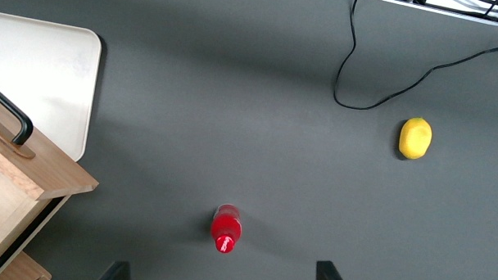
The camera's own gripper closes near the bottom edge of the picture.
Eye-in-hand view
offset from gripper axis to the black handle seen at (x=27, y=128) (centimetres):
left by 24, up by 6
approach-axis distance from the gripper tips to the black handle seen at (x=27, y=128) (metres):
0.22
